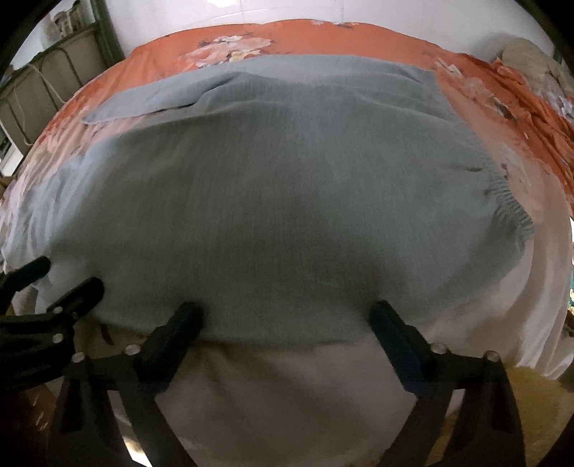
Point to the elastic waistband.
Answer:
[509,204]

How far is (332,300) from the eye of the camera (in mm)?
114

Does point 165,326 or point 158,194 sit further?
point 158,194

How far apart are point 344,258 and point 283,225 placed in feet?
0.126

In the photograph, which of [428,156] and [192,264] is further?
[428,156]

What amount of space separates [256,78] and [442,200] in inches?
7.23

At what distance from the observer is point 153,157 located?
0.140 m

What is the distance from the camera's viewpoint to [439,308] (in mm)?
108

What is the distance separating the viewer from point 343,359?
10.3cm

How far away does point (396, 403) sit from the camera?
88mm

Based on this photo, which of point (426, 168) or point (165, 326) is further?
point (426, 168)

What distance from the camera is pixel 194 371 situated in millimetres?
101

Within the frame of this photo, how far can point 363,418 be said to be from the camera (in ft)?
0.283

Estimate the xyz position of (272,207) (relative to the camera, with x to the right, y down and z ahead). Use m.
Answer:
(-0.009, -0.020, 0.127)

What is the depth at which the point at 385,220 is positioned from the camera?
0.126 meters

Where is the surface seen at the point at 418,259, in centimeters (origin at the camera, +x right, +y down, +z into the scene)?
(8.0, 1.1, 11.9)

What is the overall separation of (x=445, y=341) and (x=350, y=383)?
6.5 cm
